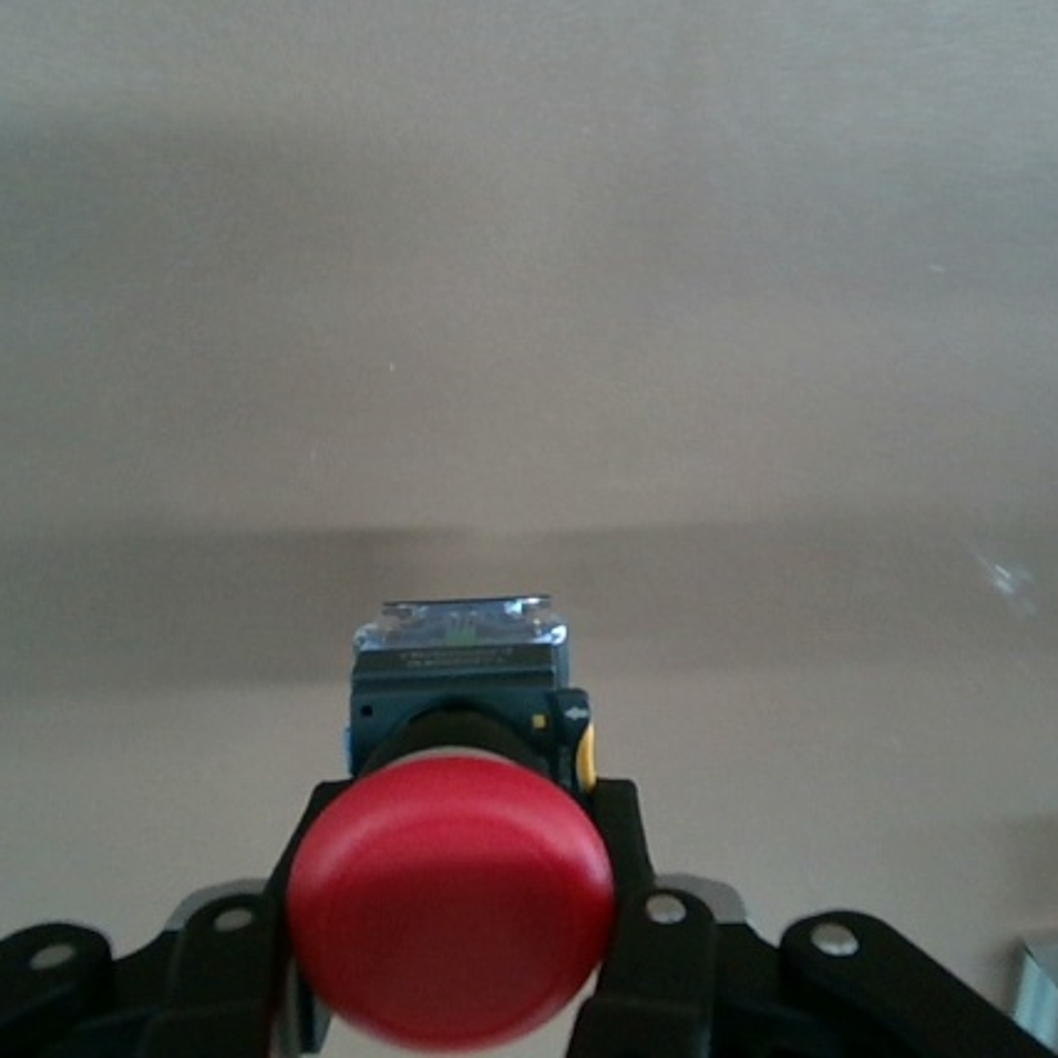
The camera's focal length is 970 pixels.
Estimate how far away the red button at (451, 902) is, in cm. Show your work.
Real span ≈ 3.7 cm
Edge pixels: (289, 902), (614, 902)
Apparent span = 614 - 289 = 325 px
Distance = focal length · real span / apparent span = 970 · 3.7 / 325 = 11.0 cm
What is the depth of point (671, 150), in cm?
20.3
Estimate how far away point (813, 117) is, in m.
0.20
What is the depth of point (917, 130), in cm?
20.7
